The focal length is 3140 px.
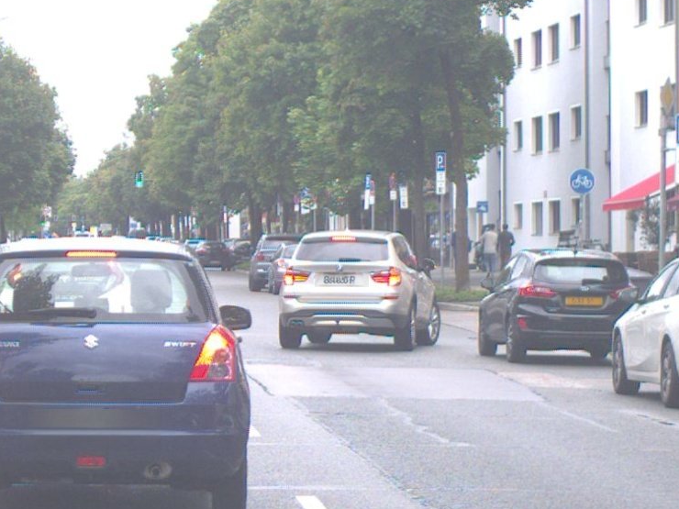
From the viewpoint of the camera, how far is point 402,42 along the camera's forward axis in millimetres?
69889

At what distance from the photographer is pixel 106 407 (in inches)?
621

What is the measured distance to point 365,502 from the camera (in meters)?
18.5

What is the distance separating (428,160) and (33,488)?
6158 cm

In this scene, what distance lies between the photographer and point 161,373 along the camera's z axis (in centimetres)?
1588

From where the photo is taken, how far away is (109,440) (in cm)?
1576

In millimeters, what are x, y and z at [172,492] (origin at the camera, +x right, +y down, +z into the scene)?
(-864, 1234, 16318)

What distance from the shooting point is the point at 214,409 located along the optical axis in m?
15.9

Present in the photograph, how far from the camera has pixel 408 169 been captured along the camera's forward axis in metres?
77.8

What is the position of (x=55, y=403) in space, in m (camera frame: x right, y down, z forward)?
(-1.43, 0.75, 15.81)

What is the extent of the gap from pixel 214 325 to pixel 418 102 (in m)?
60.9

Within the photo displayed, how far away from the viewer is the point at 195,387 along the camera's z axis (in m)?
15.9

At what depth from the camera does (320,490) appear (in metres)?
19.2

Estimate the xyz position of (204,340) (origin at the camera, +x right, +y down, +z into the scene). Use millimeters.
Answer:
(-685, 436, 15960)
